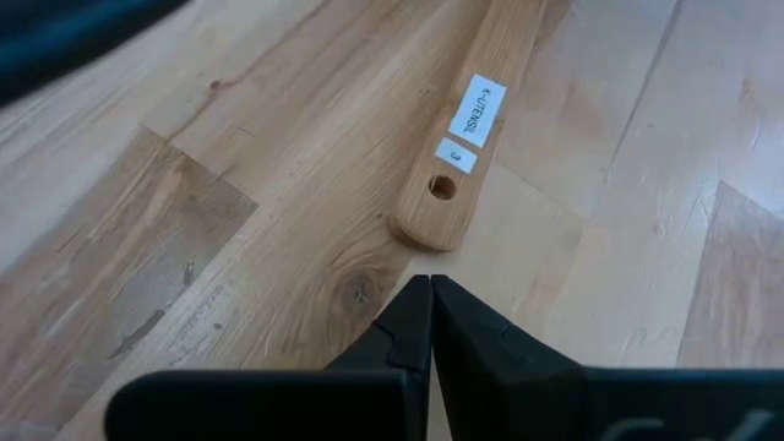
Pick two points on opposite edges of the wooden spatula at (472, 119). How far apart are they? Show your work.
Real size ≈ 2.2 cm
Endpoints: (443, 107), (500, 131)
Size in the image = √((500 − 443)² + (131 − 107)²) = 62 px
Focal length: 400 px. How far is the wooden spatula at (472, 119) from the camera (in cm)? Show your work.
Depth = focal length × real size ÷ size in the image = 400 × 2.2 ÷ 62 = 14.2 cm
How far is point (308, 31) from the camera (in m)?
0.135
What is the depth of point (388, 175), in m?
0.123
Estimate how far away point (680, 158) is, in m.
0.156
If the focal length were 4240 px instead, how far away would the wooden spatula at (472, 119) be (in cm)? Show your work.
Depth = focal length × real size ÷ size in the image = 4240 × 2.2 ÷ 62 = 150.5 cm
